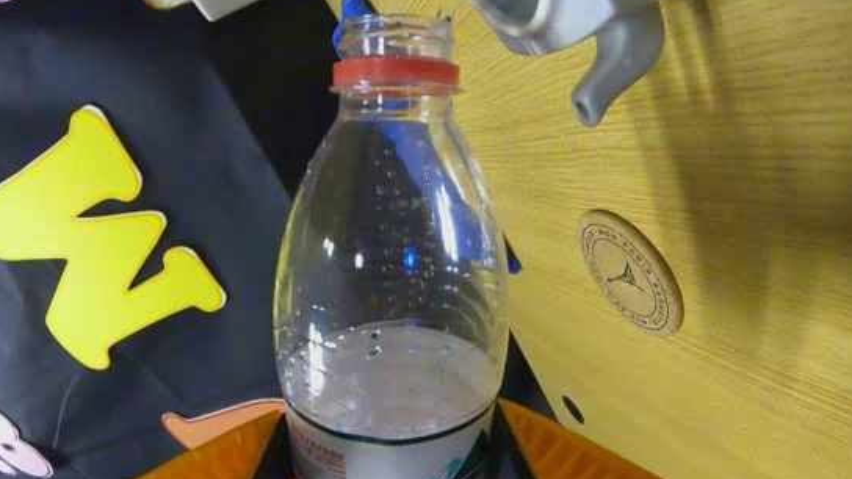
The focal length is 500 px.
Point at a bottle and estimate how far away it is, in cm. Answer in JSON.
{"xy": [392, 257], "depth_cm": 9.9}
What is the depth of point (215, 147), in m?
0.593
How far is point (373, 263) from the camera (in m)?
0.099
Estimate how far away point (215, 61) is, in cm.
57.6
